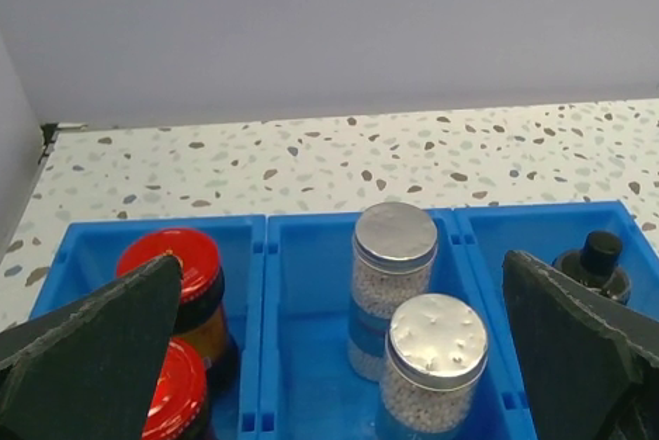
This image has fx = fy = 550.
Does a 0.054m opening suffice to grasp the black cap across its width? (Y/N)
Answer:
Y.
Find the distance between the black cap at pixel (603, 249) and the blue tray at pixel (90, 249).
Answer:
roughly 0.382m
